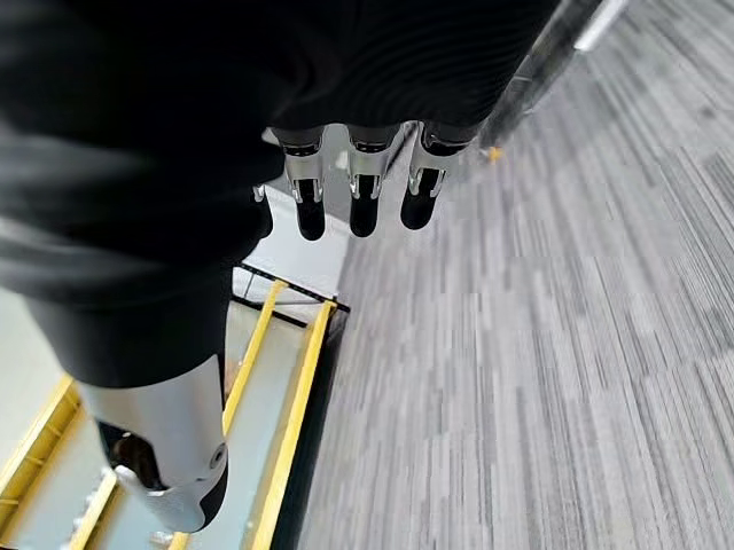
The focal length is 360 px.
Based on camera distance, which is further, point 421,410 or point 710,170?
point 421,410

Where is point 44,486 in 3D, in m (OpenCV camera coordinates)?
(-1.070, 0.678, 1.255)

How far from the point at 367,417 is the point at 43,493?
3.800 ft

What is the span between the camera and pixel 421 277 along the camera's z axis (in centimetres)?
135.2

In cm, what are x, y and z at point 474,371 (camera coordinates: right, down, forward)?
(30.4, 19.5, 88.8)

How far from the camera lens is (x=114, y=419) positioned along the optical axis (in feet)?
0.236

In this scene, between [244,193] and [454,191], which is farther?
[454,191]

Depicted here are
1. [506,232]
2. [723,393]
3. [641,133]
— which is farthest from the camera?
[506,232]

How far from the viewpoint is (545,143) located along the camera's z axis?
994 mm

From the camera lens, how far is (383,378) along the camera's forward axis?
1.305 m

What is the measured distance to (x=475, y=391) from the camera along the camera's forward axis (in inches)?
33.73

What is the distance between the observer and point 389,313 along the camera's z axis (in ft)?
4.864

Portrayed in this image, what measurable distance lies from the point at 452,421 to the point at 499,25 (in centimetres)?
93.0

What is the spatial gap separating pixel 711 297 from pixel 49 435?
1827 millimetres

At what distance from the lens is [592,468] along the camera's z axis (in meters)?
0.551

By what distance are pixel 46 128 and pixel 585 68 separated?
127.2 cm

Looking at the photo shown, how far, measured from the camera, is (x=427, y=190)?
15.6 cm

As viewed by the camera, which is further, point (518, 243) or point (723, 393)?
point (518, 243)

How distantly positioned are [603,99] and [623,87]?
46 millimetres

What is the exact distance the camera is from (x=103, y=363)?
2.56 inches

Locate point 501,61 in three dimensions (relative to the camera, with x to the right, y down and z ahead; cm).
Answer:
(3.1, -4.7, 7.4)

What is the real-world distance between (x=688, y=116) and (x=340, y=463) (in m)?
1.357

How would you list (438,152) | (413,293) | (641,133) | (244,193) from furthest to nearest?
1. (413,293)
2. (641,133)
3. (438,152)
4. (244,193)
